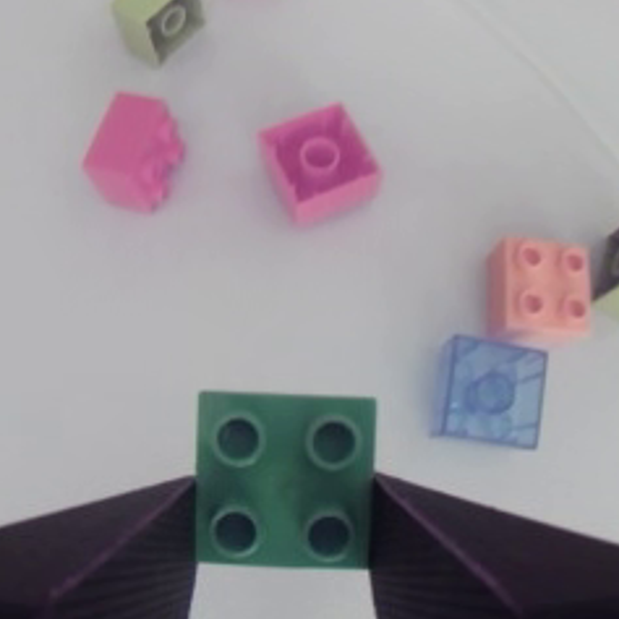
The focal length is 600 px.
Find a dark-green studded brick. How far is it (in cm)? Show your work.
Position in the image: (285, 468)
Edges: (281, 564), (287, 395)
Size in the image = sqrt((287 - 281)**2 + (564 - 395)**2) = 169 px
Physical size ~ 2.9 cm
Depth = focal length * physical size / size in the image = 600 * 2.9 / 169 = 10.3 cm
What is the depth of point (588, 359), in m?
0.196
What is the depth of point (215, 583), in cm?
18.3
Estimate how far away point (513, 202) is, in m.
0.209
